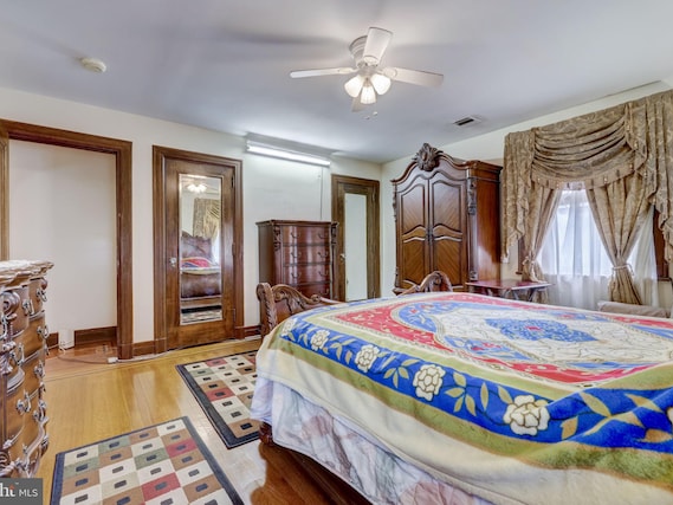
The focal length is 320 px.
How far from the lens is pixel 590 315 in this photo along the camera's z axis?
5.34ft

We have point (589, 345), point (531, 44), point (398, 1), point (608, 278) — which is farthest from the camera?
point (608, 278)

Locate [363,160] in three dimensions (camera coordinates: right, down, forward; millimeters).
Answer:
(438, -1476, 5184)

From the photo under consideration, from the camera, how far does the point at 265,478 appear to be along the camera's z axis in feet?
5.23

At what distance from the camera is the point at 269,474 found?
1.62 metres

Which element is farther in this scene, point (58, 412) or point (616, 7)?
point (58, 412)

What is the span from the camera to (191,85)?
2.78 m

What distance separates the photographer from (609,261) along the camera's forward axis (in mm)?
2926

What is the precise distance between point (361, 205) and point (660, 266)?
3.60 metres

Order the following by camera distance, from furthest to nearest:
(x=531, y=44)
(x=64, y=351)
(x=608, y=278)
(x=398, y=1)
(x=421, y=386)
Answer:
1. (x=64, y=351)
2. (x=608, y=278)
3. (x=531, y=44)
4. (x=398, y=1)
5. (x=421, y=386)

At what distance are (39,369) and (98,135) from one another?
249cm

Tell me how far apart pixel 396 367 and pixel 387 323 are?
16.4 inches

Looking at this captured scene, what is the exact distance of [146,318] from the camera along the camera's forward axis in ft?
11.4

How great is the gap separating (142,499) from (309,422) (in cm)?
86

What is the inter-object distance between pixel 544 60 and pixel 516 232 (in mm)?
1590

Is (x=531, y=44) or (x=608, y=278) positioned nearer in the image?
(x=531, y=44)

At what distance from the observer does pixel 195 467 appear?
1.69 meters

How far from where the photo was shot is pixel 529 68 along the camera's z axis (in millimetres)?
2469

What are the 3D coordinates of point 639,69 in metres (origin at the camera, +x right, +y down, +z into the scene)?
(2.30, -1.39, 2.44)

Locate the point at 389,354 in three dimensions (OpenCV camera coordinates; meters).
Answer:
(0.19, 0.35, 1.12)

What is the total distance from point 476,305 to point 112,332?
4.26 meters

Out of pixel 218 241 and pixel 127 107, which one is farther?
pixel 218 241

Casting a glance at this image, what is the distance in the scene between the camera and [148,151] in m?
3.48
